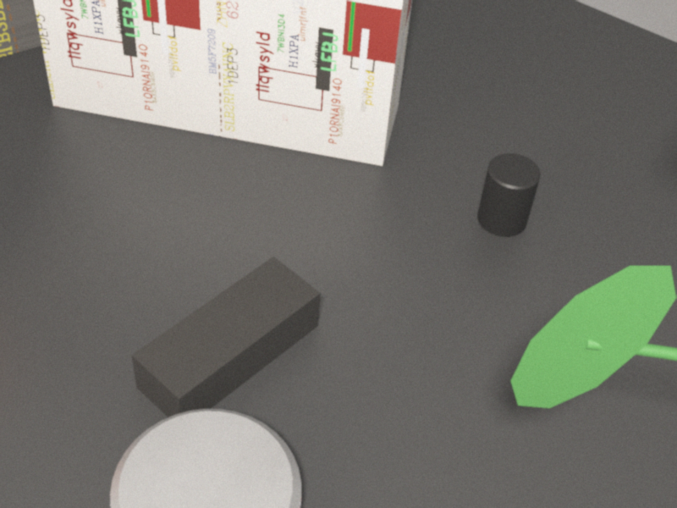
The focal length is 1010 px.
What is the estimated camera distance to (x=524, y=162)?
23.50 inches

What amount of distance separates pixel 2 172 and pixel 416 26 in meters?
0.321

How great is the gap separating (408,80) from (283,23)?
0.151m

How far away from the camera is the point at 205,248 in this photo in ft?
1.945

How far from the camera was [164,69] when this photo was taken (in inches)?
24.76

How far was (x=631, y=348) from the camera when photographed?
305 mm

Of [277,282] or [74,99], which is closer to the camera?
[277,282]

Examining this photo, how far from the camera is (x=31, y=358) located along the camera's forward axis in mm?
532

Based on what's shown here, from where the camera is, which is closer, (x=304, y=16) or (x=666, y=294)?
(x=666, y=294)

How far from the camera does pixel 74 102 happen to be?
2.181ft

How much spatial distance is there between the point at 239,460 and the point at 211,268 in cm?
15.3

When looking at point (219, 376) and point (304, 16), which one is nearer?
point (219, 376)

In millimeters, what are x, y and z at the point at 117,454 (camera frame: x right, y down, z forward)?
(-109, 99, 497)

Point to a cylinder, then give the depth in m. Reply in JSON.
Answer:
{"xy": [508, 195], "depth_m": 0.587}

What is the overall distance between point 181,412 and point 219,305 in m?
0.062

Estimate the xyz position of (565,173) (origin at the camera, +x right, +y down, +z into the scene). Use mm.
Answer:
(148, -52, 656)

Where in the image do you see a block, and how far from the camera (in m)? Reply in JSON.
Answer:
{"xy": [227, 339], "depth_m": 0.513}

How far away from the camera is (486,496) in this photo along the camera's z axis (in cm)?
49.3

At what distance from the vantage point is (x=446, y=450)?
0.509 m
